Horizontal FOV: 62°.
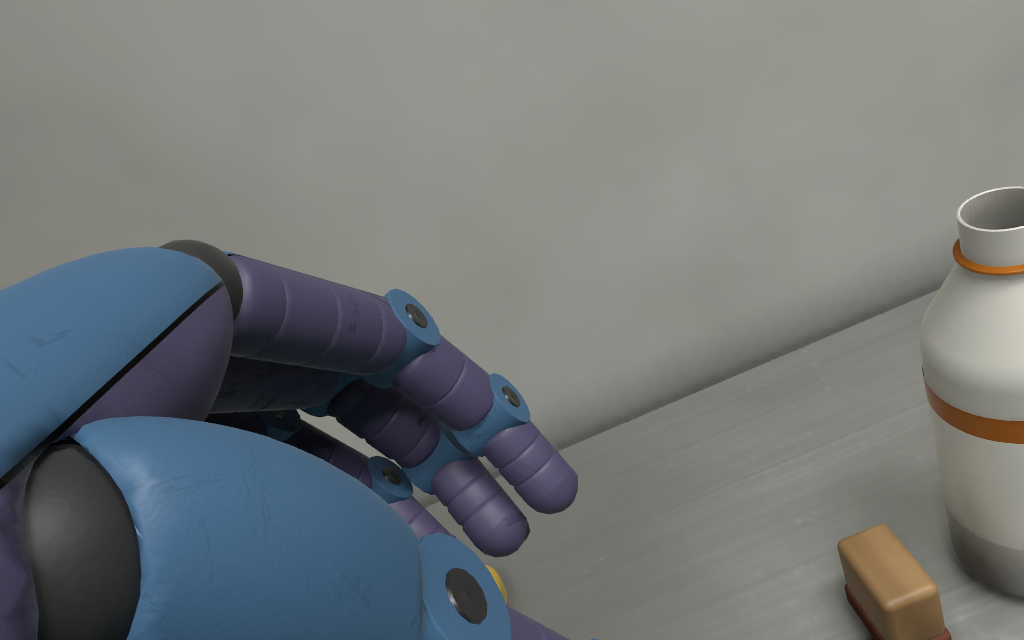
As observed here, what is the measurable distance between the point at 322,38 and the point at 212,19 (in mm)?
57

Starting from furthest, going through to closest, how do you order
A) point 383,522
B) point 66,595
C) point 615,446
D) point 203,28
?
point 615,446 > point 203,28 > point 383,522 > point 66,595

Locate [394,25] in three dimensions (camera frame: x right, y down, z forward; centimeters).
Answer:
(-6.4, -16.1, 46.3)

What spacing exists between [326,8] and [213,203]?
0.129 metres

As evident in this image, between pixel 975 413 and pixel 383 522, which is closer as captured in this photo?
pixel 383 522

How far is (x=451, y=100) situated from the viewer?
19.18 inches

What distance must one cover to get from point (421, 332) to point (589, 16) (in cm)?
35.2

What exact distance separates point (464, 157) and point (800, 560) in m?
0.294

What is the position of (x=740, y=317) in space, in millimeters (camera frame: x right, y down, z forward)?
(159, -2, 589)

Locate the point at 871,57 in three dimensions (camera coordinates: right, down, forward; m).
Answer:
(0.220, -0.161, 0.518)

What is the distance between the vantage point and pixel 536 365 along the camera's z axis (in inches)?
22.81

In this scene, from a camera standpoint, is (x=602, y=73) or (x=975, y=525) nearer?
(x=975, y=525)

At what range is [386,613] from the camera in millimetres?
102

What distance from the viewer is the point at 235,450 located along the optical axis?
3.59 inches

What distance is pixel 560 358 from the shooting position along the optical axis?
22.84 inches

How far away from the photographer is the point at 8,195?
0.470 metres

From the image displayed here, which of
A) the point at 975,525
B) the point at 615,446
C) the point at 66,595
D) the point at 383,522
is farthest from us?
the point at 615,446

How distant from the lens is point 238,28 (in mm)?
451

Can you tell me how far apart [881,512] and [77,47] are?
492 mm

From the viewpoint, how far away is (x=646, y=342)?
586 mm

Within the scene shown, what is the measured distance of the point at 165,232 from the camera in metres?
0.495

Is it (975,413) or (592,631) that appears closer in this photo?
(975,413)

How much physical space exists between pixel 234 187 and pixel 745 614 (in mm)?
366
